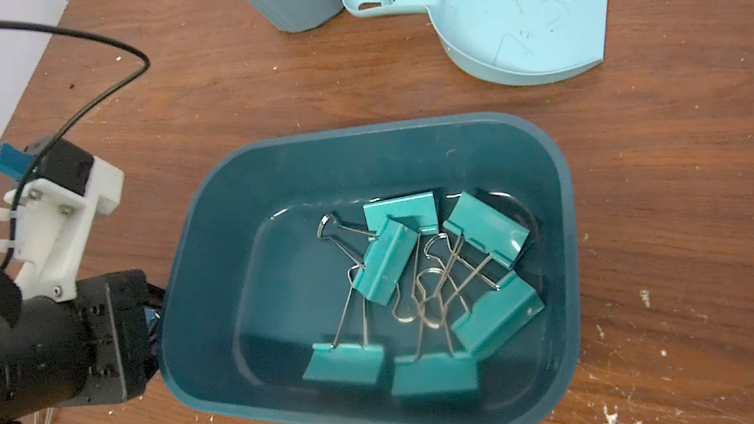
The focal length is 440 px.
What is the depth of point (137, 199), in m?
0.44
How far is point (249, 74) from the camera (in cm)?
44.9
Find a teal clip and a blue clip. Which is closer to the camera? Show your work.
Teal clip: at (414, 209), depth ≈ 30.3 cm
Blue clip: at (501, 313), depth ≈ 26.0 cm
Compare the depths: 26.0 < 30.3
Closer: blue clip
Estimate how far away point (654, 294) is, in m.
0.25
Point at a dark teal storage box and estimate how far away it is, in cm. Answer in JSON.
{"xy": [257, 286], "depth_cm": 34.5}
